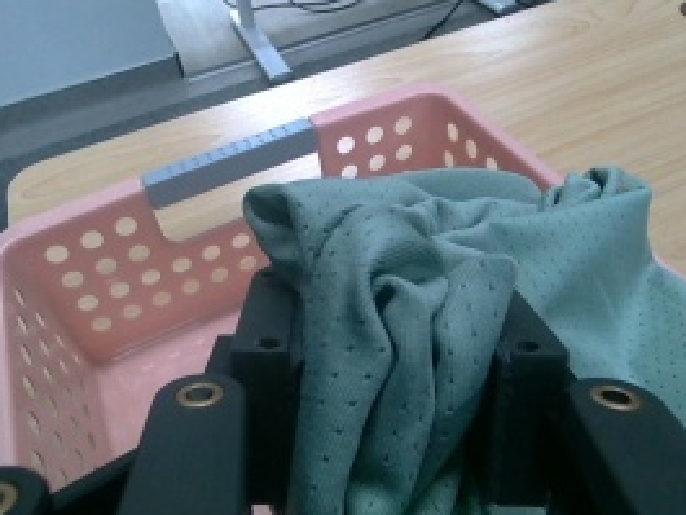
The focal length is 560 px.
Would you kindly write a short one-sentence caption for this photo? A black gripper holds a green cloth over a pink basket on a wooden table.
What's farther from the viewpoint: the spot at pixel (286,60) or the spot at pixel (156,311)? The spot at pixel (286,60)
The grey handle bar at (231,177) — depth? 24.7 cm
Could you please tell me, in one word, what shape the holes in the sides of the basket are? Round
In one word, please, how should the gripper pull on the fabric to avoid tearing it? Gently
